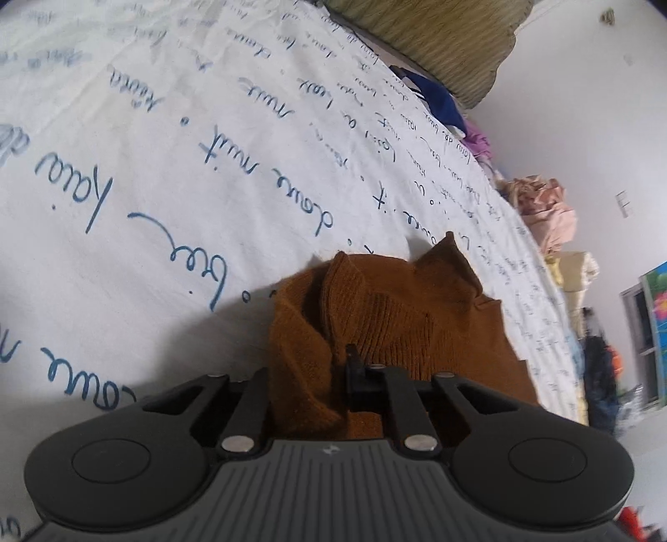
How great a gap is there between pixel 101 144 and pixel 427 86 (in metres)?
0.996

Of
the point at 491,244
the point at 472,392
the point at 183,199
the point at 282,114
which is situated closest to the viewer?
the point at 472,392

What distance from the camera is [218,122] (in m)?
0.152

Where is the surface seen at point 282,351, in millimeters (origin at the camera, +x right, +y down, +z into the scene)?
(-16, 24, 101)

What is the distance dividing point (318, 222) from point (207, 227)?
73 millimetres

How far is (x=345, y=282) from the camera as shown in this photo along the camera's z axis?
0.161 m

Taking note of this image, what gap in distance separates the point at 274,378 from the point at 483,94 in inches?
90.02

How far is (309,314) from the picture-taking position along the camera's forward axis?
143 millimetres

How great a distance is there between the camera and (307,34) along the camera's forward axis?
28.3 centimetres

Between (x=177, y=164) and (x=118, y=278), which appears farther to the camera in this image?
(x=177, y=164)

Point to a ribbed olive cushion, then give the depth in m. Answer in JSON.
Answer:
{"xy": [438, 37], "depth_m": 0.974}

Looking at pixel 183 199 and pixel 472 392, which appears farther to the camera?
pixel 183 199

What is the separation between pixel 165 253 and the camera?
113 millimetres

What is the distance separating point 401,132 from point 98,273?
1.181ft

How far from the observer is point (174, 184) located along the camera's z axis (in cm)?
12.4

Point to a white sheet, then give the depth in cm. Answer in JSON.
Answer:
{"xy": [175, 175], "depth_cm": 12.5}

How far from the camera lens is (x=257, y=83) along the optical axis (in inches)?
7.43

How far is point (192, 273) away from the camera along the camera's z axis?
120 mm

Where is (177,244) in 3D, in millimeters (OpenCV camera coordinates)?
(-63, -14, 118)
